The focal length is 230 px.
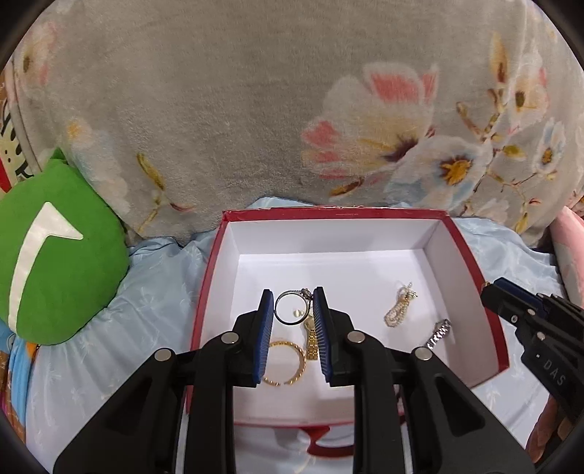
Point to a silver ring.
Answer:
(292, 308)

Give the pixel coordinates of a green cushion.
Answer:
[61,255]

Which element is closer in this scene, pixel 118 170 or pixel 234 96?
pixel 234 96

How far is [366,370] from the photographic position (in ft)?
0.19

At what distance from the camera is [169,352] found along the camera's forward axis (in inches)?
2.41

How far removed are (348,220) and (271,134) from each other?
5.96 inches

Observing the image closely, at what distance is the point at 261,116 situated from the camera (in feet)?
0.77

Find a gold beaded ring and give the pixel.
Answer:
(288, 364)

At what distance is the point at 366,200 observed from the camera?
0.35 m

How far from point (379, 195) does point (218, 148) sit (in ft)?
0.85

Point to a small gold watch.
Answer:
(311, 337)

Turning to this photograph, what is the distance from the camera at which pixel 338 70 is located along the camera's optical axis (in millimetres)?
189

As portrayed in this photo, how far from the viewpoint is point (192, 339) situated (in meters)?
0.17

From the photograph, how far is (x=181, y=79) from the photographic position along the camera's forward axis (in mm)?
182

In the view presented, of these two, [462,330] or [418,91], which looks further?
[462,330]

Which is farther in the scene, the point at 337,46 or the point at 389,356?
the point at 337,46

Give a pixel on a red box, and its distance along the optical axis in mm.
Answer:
[471,263], 225 mm

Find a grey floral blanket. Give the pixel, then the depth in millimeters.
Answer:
(218, 109), 221 millimeters

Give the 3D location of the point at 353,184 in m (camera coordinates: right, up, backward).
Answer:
(0.094, 0.079, -0.324)

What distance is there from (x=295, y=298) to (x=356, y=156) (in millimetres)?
210

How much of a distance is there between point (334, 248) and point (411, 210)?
12.9 cm

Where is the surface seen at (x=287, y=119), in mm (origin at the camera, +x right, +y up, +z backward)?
(-5, 139, -239)

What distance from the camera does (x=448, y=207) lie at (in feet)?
1.21
